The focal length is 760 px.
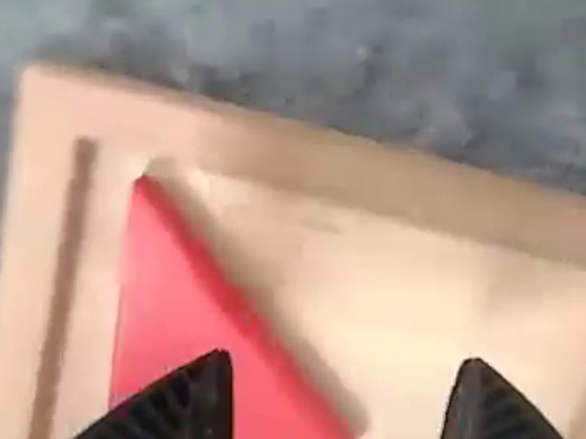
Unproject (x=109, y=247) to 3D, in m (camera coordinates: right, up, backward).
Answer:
(-0.035, -0.005, -0.142)

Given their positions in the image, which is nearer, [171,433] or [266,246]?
[171,433]

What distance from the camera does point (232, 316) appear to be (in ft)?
0.463

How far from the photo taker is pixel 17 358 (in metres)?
0.145

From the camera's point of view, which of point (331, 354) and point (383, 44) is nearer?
point (383, 44)

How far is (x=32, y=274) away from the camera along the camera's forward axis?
0.456 ft

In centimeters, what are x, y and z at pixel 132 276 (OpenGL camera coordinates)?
(-3.0, -1.0, -13.9)

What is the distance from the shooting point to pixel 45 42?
13.1 cm

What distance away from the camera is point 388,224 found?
0.139 m

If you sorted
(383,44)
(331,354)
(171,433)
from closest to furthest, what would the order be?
(171,433) → (383,44) → (331,354)

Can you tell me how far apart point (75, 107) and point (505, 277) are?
0.082 meters

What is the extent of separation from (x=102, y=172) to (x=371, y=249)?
0.167 feet

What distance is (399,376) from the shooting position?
0.150m

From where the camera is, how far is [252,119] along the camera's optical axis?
0.417 ft

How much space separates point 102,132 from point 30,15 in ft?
0.077

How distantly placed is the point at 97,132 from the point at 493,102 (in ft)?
0.221

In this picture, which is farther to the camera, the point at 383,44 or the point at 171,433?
the point at 383,44

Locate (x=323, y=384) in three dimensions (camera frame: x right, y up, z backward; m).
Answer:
(0.006, -0.033, -0.152)

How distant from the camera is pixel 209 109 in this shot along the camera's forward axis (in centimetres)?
12.7

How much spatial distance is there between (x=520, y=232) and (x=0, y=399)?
10.4 centimetres

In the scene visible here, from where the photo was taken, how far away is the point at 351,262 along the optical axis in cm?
14.2

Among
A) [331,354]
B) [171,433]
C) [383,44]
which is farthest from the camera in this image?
[331,354]
